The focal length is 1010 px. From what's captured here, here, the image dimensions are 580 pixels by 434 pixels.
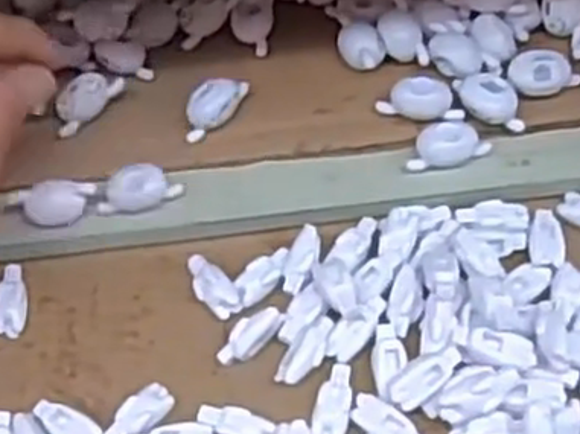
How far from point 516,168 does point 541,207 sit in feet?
0.060

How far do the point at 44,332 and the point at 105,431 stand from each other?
0.175ft

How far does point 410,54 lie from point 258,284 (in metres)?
0.120

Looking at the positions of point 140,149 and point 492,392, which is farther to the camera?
point 140,149

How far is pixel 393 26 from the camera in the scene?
43.6 cm

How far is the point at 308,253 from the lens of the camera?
0.397 m

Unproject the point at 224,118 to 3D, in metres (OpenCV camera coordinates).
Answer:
(-0.027, -0.041, 0.421)

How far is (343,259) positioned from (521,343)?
7.3 centimetres

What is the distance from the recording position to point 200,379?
38.0 centimetres

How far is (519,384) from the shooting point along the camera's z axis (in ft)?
1.191

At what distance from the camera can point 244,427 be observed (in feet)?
1.191

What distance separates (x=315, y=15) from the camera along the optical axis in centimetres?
45.3

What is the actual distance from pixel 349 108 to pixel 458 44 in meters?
0.052

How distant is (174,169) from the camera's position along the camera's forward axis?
0.414 metres

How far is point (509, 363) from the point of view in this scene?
365mm

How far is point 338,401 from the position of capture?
368 mm

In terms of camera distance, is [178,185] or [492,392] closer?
[492,392]

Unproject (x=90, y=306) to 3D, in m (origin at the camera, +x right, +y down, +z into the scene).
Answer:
(-0.080, 0.036, 0.400)

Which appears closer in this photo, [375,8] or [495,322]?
[495,322]

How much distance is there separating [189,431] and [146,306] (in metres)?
0.060

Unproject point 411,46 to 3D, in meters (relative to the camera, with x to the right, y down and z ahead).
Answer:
(0.051, -0.072, 0.433)
